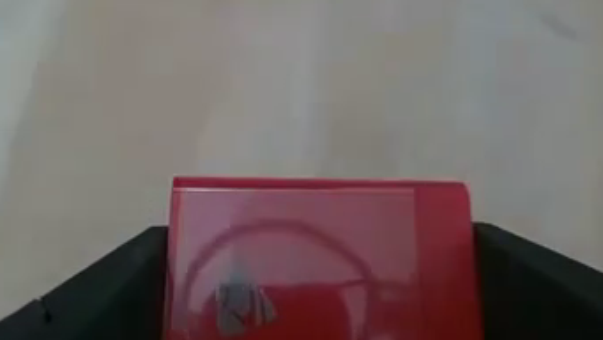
Question: If you measured straight from the surface at (x=497, y=52) to the surface at (x=285, y=32) with a ruler, what would you get in mm? Roughly is fine. Digits only.
Answer: 54

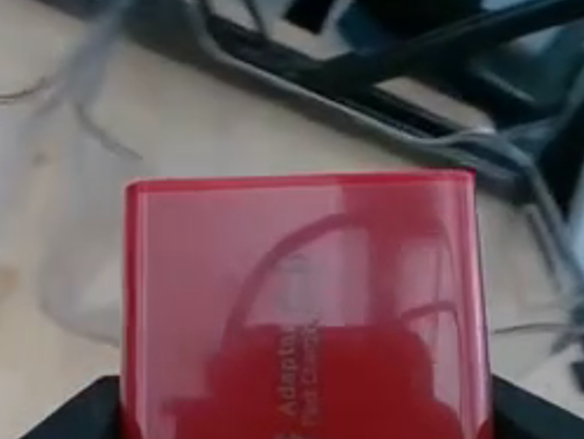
Question: If you measured straight from the surface at (x=413, y=426) to the surface at (x=345, y=127) with a ruler, what would you get in mm? Roughly is fine. Digits only.
Answer: 548

